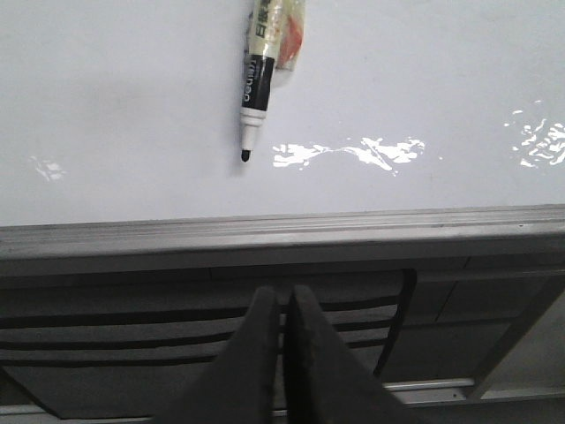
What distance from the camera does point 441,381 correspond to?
1.943 ft

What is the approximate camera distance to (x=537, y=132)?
0.27 meters

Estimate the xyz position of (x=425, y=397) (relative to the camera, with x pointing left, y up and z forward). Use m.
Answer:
(-0.197, -0.281, 0.609)

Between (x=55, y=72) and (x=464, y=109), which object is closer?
(x=55, y=72)

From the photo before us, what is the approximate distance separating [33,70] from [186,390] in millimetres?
233

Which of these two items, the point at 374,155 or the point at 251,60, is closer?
the point at 251,60

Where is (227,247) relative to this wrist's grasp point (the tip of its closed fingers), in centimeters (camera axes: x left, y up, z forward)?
(3.3, 0.1, 14.6)

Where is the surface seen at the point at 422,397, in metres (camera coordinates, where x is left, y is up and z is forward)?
(-0.193, -0.281, 0.609)

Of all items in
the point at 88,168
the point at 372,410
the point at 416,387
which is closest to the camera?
the point at 372,410

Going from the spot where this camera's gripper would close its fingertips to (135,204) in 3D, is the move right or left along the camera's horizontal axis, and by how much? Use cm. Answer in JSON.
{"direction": "left", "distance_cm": 8.6}

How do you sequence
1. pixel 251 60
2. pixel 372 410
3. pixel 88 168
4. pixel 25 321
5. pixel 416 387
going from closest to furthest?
pixel 372 410 < pixel 251 60 < pixel 88 168 < pixel 25 321 < pixel 416 387

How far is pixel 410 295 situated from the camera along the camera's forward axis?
0.40 metres

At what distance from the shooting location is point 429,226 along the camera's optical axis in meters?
0.27

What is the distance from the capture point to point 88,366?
0.44 metres

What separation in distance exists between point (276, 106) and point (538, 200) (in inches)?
6.92

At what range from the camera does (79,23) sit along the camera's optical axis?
0.24m

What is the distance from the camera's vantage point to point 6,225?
25.2 centimetres

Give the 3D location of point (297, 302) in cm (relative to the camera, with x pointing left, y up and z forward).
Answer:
(-0.3, -2.5, 10.2)

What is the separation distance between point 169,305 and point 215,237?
0.14 m

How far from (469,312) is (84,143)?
0.39 m

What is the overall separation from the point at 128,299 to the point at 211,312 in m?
0.07

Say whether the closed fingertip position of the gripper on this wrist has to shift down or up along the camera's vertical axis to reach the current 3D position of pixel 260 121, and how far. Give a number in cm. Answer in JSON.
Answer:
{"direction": "up", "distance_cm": 7.3}

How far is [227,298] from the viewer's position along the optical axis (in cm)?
36.8

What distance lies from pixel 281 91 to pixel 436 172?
10.7 cm

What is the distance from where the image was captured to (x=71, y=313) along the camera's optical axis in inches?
14.33

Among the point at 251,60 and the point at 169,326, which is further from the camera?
the point at 169,326

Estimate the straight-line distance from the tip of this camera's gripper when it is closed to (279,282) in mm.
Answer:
244
